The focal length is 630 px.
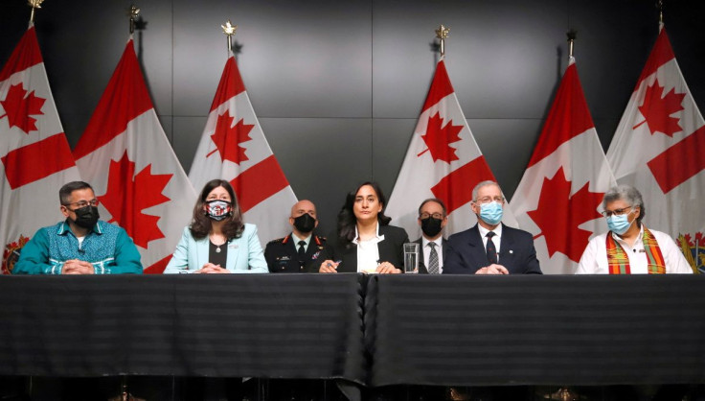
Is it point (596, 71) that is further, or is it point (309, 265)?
point (596, 71)

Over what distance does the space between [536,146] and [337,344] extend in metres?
2.81

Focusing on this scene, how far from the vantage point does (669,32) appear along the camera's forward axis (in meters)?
4.57

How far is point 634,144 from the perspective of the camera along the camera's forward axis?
13.8 ft

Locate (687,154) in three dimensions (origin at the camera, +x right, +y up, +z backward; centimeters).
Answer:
(218, 30, -411)

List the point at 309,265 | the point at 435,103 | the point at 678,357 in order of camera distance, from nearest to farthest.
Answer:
the point at 678,357 → the point at 309,265 → the point at 435,103

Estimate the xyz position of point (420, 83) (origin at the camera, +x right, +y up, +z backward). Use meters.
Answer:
(0.49, 0.84, -4.57)

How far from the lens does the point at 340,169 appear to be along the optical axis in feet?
14.8

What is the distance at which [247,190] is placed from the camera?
421 cm

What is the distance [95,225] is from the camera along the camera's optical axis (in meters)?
2.92

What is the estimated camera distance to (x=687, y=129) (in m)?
4.14

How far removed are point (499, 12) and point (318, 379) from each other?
135 inches

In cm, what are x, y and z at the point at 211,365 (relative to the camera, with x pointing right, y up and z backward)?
(-46, -53, -203)

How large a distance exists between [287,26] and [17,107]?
190 cm

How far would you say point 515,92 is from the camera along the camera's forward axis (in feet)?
15.0

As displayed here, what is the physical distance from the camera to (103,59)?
178 inches

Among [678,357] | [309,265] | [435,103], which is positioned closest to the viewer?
[678,357]

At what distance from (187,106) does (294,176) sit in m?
0.93

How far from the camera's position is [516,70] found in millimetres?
4586

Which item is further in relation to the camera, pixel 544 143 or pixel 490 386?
pixel 544 143

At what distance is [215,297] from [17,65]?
3051 millimetres

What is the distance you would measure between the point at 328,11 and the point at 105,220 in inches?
83.7

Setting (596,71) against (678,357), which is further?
(596,71)
